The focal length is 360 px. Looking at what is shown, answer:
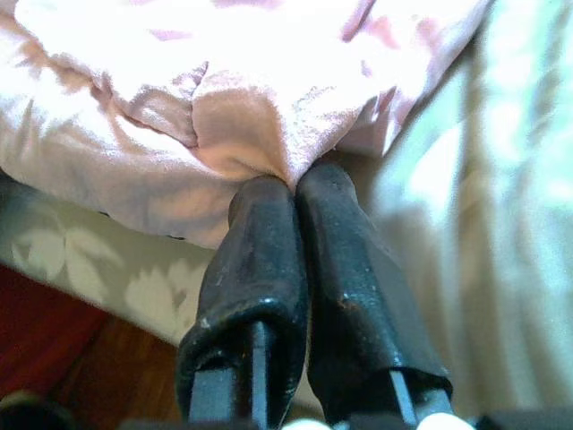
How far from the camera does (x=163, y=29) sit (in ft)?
0.469

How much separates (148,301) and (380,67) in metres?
0.147

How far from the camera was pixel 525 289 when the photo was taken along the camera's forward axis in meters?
0.120

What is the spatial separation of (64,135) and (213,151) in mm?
73

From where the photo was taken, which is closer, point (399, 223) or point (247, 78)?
point (247, 78)

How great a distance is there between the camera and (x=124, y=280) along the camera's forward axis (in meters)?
0.180

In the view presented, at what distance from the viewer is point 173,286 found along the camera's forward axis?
0.541 ft

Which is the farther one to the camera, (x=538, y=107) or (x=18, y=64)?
(x=18, y=64)

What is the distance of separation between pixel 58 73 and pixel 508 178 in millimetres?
185

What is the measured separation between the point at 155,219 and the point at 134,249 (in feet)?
0.166

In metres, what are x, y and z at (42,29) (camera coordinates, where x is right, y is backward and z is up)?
(-0.106, -0.157, 0.081)

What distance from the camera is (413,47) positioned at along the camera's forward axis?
0.131m

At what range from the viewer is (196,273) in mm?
156

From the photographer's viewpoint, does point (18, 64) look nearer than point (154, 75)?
No

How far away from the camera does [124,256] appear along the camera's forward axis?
17.6 centimetres

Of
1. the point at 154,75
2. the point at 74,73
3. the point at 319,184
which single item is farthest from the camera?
the point at 74,73

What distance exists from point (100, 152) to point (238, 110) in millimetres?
64

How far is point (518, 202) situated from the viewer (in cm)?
12.4

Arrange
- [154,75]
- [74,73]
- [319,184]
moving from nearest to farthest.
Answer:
[319,184]
[154,75]
[74,73]

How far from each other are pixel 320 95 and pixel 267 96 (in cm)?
1.4

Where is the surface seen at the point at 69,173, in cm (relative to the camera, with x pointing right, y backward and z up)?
(-8.5, -14.1, 1.5)

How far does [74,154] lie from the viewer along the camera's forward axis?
0.133 meters

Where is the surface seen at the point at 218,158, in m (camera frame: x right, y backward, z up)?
(-0.019, -0.101, 0.015)
